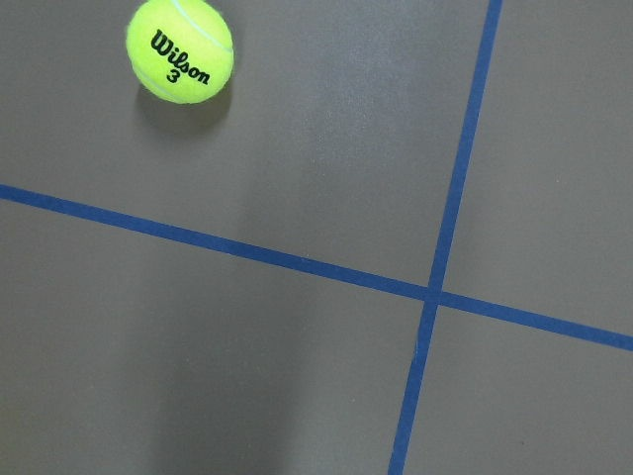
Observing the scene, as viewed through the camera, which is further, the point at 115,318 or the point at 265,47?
the point at 265,47

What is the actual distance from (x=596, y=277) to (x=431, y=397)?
148mm

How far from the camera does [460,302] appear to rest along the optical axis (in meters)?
0.33

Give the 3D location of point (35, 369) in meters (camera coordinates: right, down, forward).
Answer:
(-0.196, 0.093, 0.316)

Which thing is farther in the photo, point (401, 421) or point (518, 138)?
point (518, 138)

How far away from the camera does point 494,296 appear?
12.85 inches

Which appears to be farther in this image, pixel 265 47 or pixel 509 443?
pixel 265 47

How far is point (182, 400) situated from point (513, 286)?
0.25 m

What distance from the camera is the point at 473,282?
0.33 metres

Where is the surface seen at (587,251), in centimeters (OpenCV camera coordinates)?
(19.6, 1.2, 33.1)

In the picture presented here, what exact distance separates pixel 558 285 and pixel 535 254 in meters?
0.03

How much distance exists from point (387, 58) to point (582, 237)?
19.4 cm

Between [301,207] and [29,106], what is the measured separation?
21.5 centimetres

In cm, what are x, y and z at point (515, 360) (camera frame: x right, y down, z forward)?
(14.0, 8.8, 32.2)

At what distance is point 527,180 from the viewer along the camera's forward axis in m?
0.34

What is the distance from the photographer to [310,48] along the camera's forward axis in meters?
0.34

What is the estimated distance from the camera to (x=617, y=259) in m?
0.33

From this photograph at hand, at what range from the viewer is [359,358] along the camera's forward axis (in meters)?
0.32

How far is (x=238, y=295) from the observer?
324 mm

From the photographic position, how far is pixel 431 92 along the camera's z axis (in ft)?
1.12

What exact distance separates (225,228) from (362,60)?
16.2 centimetres
